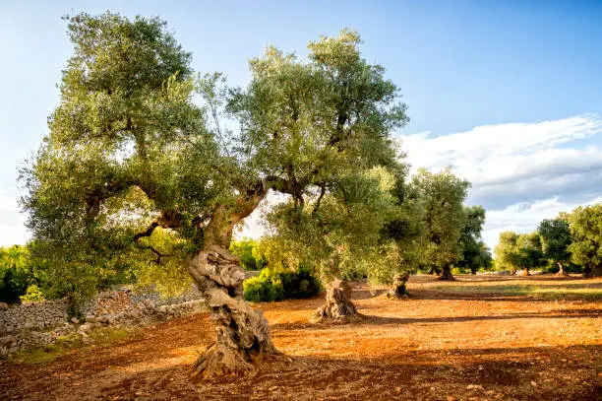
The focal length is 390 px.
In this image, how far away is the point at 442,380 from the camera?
1166cm

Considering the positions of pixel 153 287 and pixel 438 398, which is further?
pixel 153 287

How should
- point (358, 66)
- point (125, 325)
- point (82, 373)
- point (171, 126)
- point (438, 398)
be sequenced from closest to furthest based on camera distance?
1. point (438, 398)
2. point (171, 126)
3. point (82, 373)
4. point (358, 66)
5. point (125, 325)

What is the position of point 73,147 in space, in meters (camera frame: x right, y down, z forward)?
(-7.77, -1.81, 13.30)

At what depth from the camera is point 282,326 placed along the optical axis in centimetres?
2511

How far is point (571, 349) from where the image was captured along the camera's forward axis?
1458 cm

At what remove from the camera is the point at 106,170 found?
40.3ft

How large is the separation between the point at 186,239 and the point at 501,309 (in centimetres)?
2543

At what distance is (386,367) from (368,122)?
37.4ft

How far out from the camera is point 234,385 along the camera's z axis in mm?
12430

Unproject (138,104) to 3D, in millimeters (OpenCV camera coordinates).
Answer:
(-5996, -3514, 14352)

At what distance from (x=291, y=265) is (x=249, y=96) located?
1050cm

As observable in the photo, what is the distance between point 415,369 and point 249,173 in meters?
8.82

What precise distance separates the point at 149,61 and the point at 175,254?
7.96 metres

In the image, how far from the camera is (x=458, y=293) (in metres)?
44.2

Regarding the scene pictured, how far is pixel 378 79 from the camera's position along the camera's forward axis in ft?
65.7

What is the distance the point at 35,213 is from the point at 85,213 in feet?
4.32

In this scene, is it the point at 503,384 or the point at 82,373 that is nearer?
the point at 503,384

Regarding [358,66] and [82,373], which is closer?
[82,373]

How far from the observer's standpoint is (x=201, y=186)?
13055 millimetres

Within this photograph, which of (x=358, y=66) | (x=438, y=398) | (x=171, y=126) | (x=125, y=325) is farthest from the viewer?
(x=125, y=325)

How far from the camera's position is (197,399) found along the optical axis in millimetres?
11383

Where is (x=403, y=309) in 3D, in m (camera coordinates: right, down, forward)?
(8.08, 8.59, 30.64)
